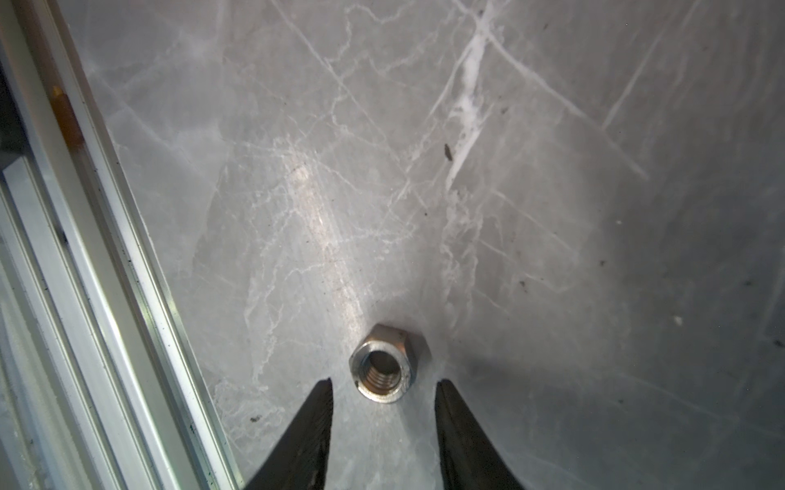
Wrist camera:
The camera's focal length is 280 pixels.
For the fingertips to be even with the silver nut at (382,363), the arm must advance 2 cm.
